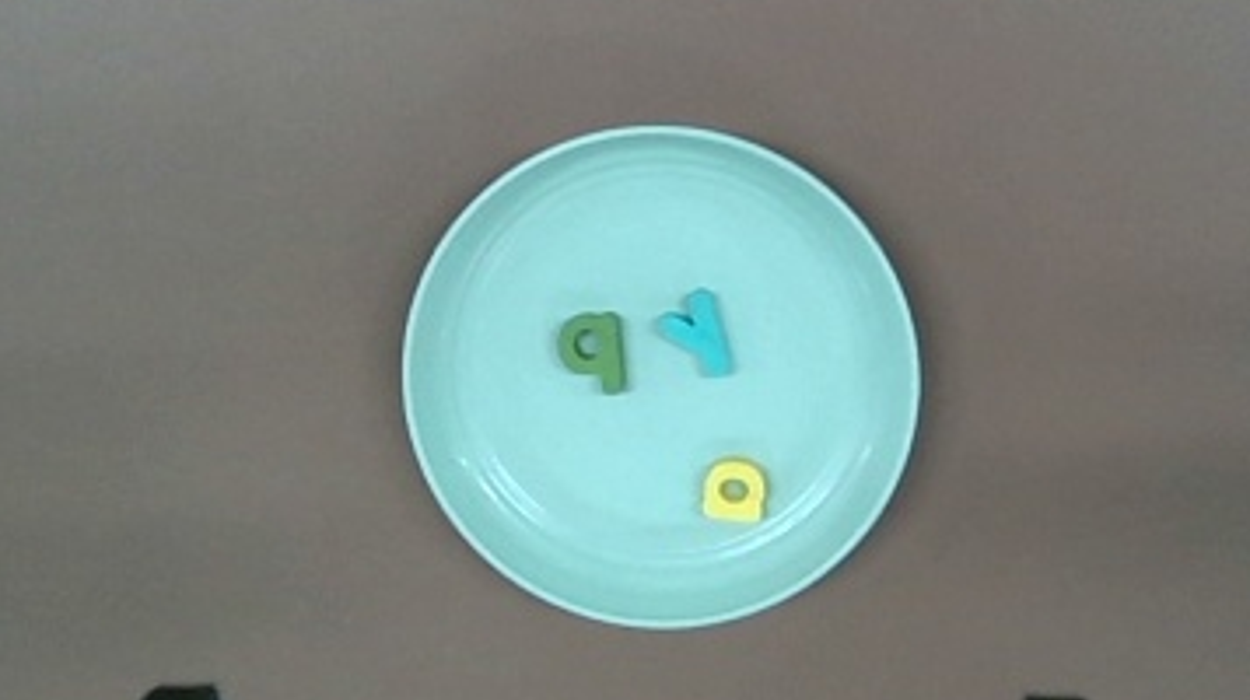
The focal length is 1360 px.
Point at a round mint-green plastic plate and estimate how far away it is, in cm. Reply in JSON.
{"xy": [561, 474], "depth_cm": 55.0}
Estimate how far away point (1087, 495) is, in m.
0.547
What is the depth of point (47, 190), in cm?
54.4
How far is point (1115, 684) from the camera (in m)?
0.560
